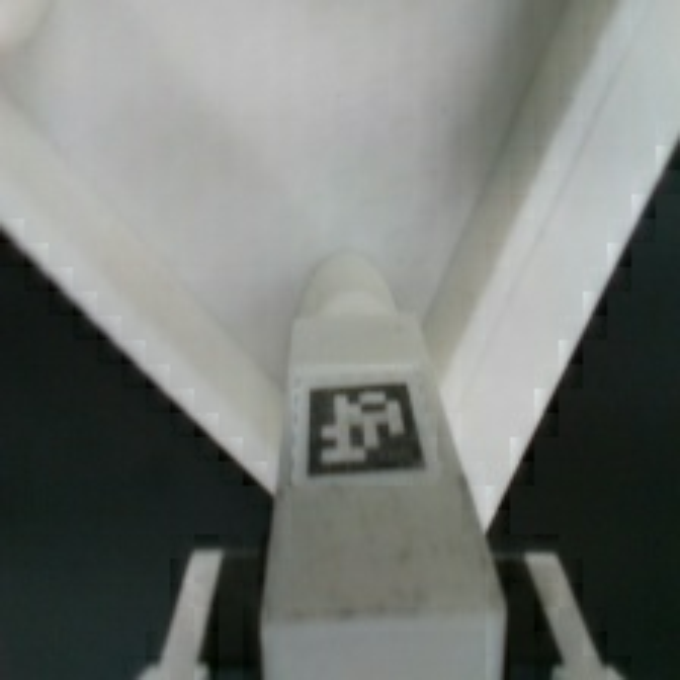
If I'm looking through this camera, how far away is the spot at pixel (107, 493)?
161 mm
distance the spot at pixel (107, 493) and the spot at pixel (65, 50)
79 mm
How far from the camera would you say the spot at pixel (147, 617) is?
171 mm
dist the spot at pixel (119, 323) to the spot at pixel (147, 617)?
78 mm
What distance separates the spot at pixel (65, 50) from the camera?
134 mm
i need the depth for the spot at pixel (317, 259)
150 mm
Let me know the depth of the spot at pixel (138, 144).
139 mm
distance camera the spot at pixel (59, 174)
132 mm
